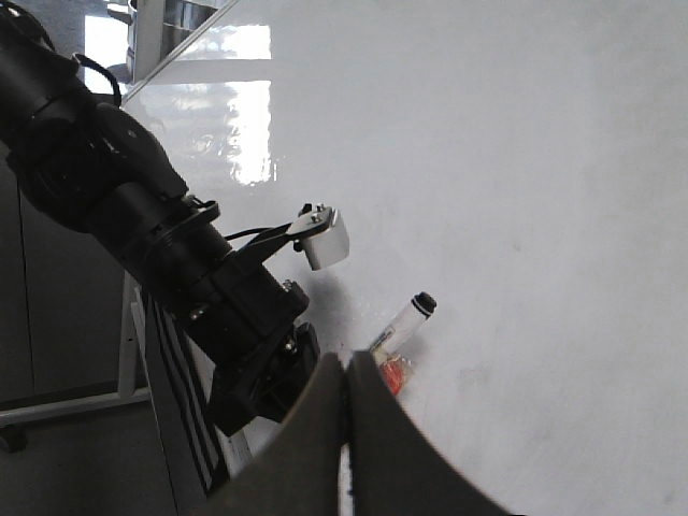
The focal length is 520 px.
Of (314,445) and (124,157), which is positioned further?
(124,157)

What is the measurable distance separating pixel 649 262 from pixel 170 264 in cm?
27.7

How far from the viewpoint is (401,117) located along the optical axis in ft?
1.58

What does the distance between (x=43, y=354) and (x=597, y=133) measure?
1175 mm

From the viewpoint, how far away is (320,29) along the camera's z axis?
2.063ft

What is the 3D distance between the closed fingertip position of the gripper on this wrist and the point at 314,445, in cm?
4.2

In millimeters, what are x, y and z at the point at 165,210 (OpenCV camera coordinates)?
(-105, -21, 301)

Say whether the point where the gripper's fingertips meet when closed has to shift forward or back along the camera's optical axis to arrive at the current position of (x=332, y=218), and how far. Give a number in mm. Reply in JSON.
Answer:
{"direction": "forward", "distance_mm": 200}

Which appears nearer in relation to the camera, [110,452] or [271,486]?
[271,486]

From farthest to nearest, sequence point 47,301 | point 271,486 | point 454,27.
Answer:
1. point 47,301
2. point 454,27
3. point 271,486

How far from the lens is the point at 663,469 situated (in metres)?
0.26

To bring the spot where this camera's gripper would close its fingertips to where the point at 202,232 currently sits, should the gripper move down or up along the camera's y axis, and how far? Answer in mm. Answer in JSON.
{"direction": "up", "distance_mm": 40}

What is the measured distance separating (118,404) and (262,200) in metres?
0.97

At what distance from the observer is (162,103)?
2.465 ft

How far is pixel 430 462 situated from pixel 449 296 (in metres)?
0.30

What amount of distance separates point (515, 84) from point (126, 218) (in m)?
0.31

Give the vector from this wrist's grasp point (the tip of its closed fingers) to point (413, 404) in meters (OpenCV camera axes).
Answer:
(0.042, 0.071, 0.228)

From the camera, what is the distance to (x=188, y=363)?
0.47 m

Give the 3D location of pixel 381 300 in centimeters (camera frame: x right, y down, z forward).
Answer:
(2.5, 4.1, 39.7)

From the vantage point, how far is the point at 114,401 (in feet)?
4.12

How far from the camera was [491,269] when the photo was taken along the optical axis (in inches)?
14.22

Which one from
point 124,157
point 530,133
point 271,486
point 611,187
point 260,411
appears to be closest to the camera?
point 271,486

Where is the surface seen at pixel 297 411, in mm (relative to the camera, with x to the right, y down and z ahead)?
(-8, 27, 86)

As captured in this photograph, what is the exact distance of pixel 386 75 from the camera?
1.713 ft

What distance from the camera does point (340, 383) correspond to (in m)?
0.10

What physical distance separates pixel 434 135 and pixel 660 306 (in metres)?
0.22
